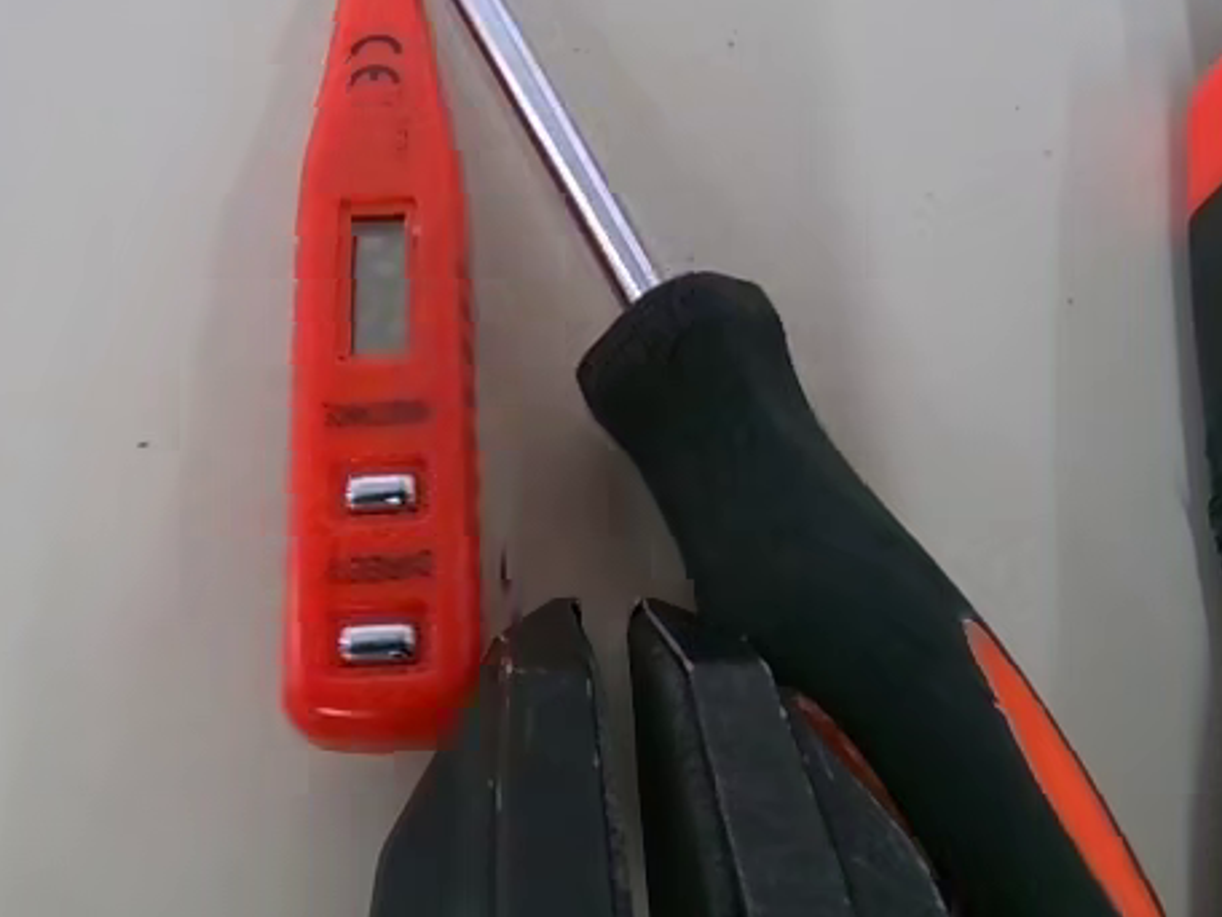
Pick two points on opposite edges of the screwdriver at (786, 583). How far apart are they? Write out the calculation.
Actual size ≈ 1.7 cm
Edges: (724, 625), (889, 515)
Size in the image = √((889 - 724)² + (625 - 515)²) = 198 px
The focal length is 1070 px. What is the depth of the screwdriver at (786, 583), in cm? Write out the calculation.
Distance from the camera = focal length · actual size / size in the image = 1070 · 1.7 / 198 = 9.2 cm
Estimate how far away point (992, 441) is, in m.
0.108
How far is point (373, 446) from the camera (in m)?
0.093
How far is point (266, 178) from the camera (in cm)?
11.1
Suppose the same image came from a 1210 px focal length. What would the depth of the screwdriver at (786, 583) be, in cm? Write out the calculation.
Distance from the camera = focal length · actual size / size in the image = 1210 · 1.7 / 198 = 10.4 cm
